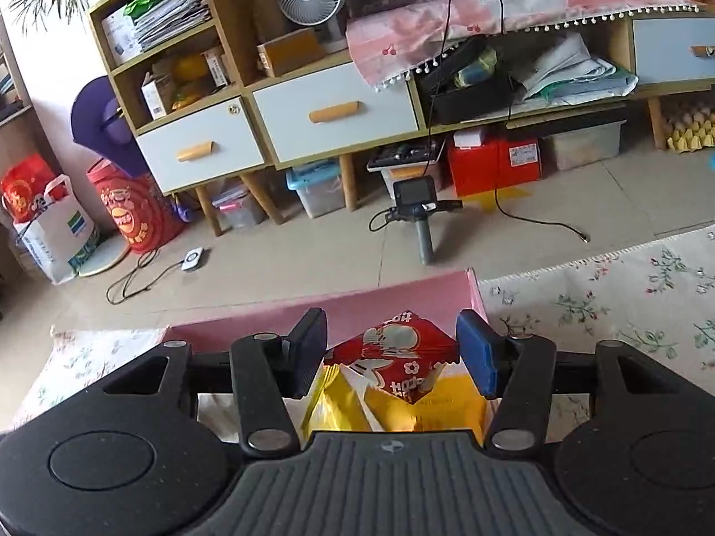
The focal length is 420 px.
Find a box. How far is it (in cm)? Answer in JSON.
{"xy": [503, 163], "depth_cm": 99.4}
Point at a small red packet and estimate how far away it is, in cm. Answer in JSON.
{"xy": [400, 355], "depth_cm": 12.5}
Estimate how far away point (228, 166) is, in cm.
102.9
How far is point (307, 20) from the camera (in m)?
0.94
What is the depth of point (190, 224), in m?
1.33
